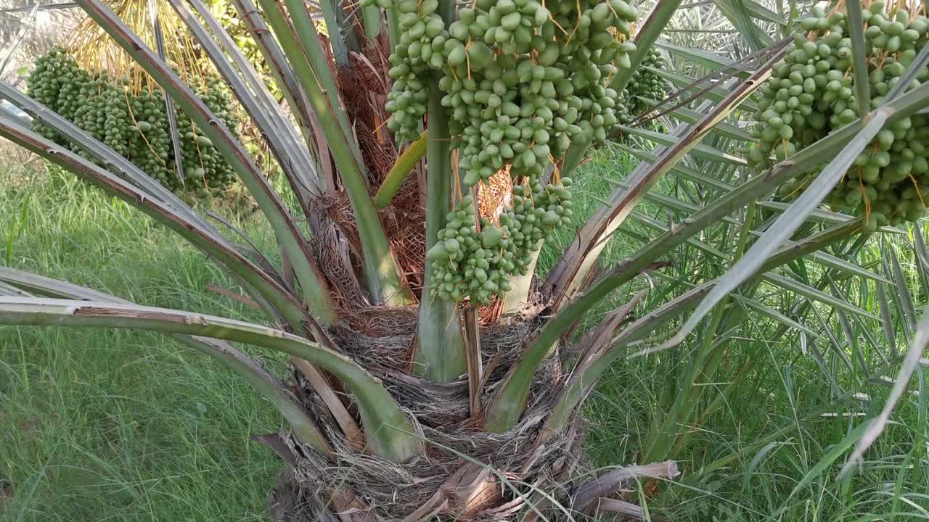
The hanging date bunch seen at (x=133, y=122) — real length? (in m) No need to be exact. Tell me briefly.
Approximately 0.6 metres.
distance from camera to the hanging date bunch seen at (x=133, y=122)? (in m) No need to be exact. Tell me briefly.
2.8 metres, roughly.
